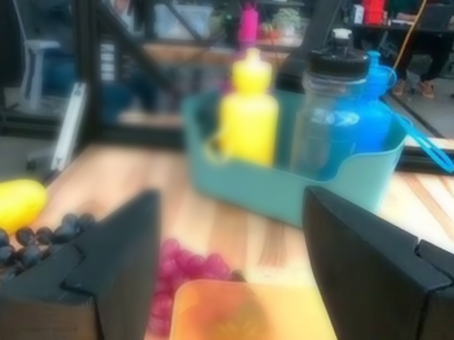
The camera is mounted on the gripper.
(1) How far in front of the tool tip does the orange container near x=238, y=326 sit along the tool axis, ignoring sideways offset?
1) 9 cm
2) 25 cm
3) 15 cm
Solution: 3
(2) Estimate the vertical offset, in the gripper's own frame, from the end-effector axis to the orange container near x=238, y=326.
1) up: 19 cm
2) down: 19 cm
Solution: 2
